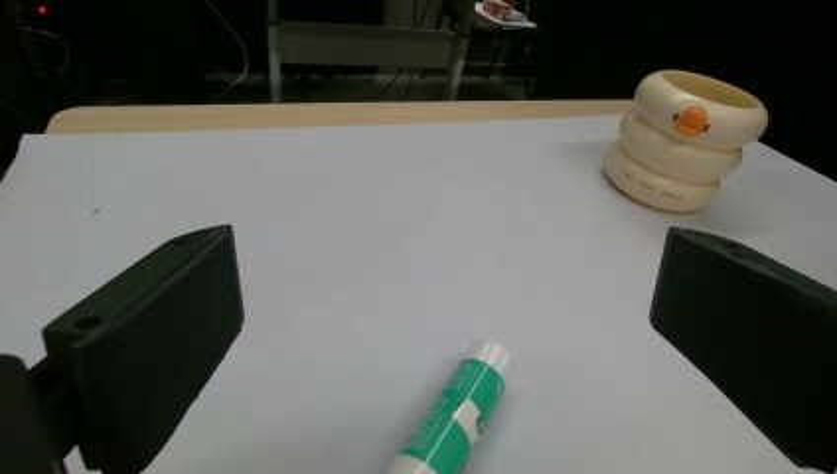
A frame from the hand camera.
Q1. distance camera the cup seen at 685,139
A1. 0.342 meters

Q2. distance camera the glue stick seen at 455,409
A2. 0.184 meters

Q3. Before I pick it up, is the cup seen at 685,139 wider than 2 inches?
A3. yes

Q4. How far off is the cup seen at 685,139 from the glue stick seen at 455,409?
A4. 0.297 meters

